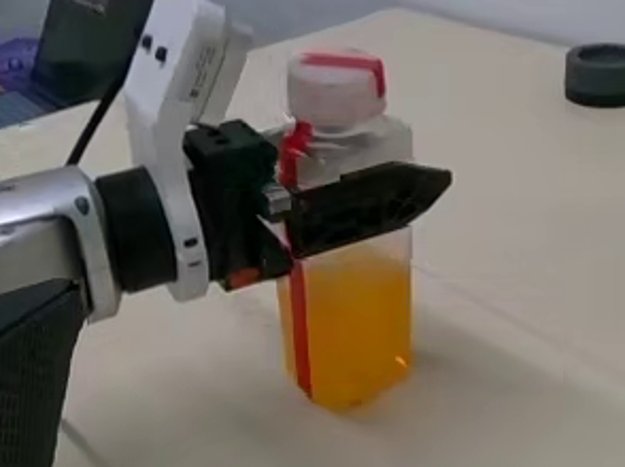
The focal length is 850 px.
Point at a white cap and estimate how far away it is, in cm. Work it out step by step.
Position in the image: (336, 88)
Endpoints: (288, 90), (385, 90)
Apparent size = 385 - 288 = 97 px
Real size ≈ 3.7 cm
Distance = focal length · real size / apparent size = 850 · 3.7 / 97 = 32.4 cm
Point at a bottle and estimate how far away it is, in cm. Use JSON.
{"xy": [345, 298], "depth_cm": 36.1}
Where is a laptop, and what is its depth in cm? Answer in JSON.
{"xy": [100, 7], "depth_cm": 101.2}
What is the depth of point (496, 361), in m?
0.41
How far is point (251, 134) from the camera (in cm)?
32.4
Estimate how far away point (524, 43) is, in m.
0.79
